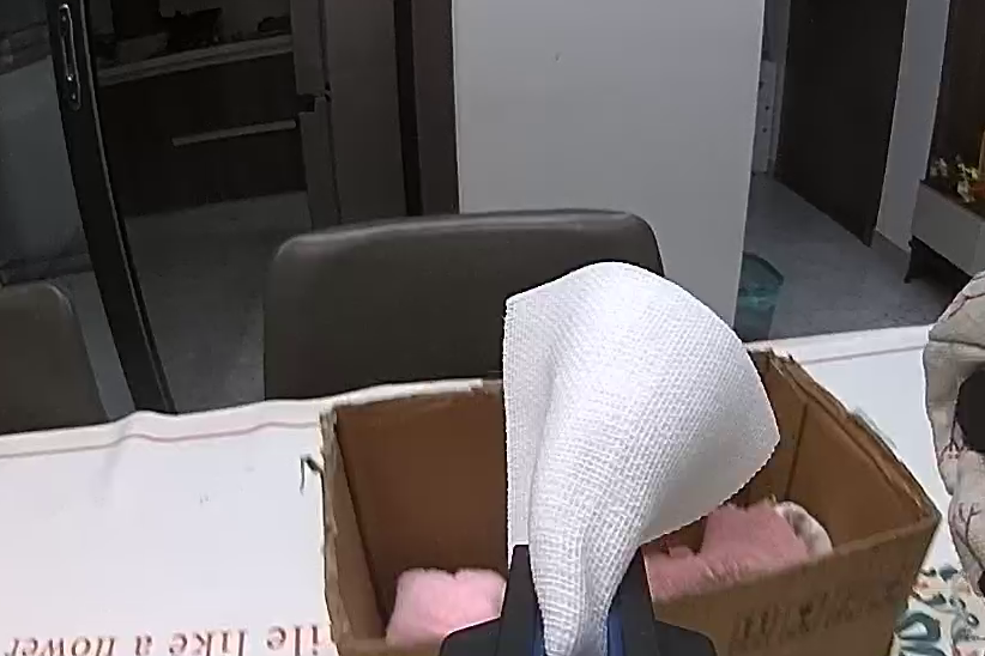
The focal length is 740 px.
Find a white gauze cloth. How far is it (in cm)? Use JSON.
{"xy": [640, 418], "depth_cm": 12.0}
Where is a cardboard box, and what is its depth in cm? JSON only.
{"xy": [414, 467], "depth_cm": 35.2}
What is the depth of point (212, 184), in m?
2.973
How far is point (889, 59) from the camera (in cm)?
249.6
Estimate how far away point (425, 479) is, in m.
0.357
